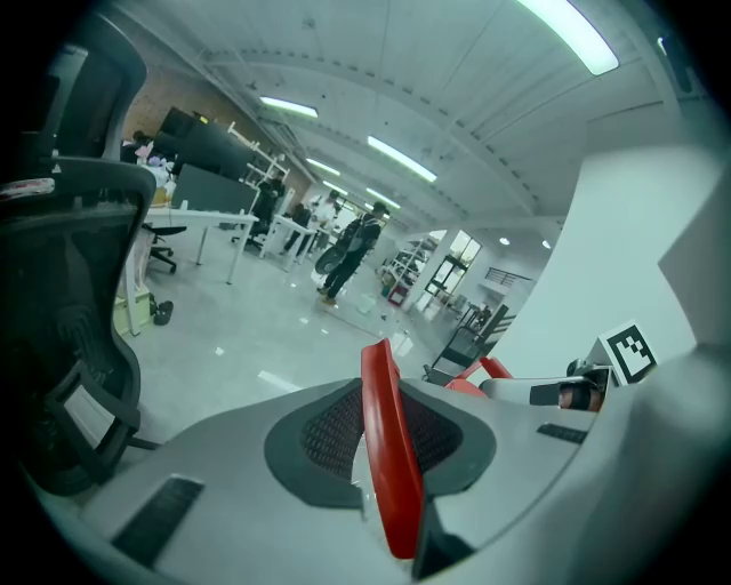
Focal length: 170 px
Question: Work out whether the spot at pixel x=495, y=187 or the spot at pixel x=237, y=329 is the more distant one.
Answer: Between the spot at pixel x=495, y=187 and the spot at pixel x=237, y=329, the more distant from the lens is the spot at pixel x=495, y=187.

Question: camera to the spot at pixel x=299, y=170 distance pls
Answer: The camera sees the spot at pixel x=299, y=170 at a depth of 4.53 meters.

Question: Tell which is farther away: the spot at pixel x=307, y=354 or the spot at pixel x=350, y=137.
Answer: Comparing the spot at pixel x=307, y=354 with the spot at pixel x=350, y=137, the object at greater depth is the spot at pixel x=350, y=137.

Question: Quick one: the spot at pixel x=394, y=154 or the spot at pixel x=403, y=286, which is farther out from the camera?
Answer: Between the spot at pixel x=403, y=286 and the spot at pixel x=394, y=154, the greater distance from the camera belongs to the spot at pixel x=403, y=286.

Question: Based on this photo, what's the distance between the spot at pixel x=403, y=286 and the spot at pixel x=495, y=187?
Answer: A string stretched from the spot at pixel x=403, y=286 to the spot at pixel x=495, y=187 would measure 3.07 meters.

